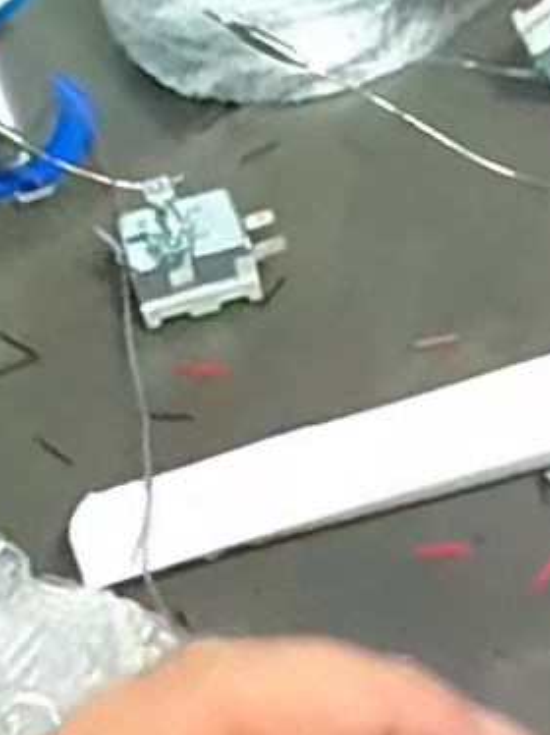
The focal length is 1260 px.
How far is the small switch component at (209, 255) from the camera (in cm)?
37.4
